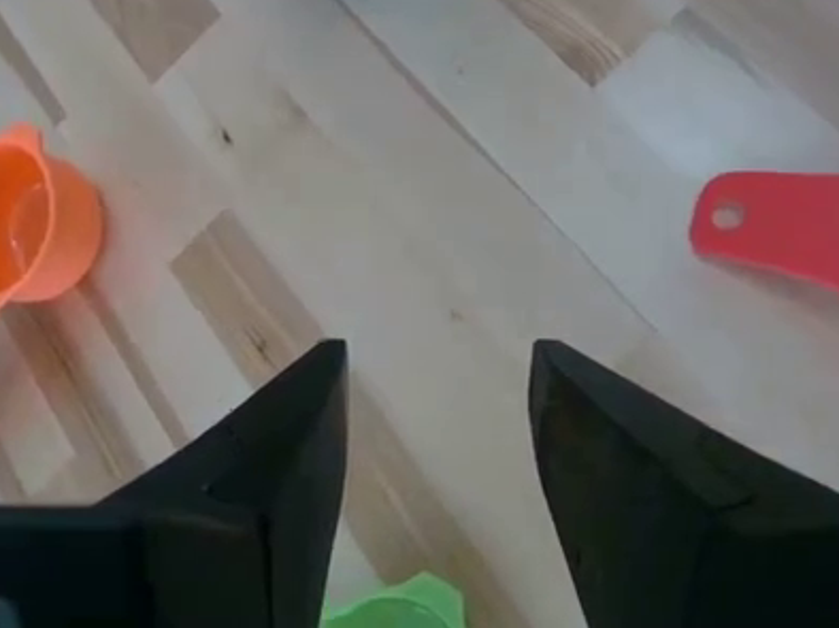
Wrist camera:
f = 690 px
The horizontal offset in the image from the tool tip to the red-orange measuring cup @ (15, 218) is seven inches to the left.
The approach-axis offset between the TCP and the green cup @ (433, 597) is three inches.
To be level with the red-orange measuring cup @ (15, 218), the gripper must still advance eight inches.
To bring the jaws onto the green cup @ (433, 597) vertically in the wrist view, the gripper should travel five inches down.
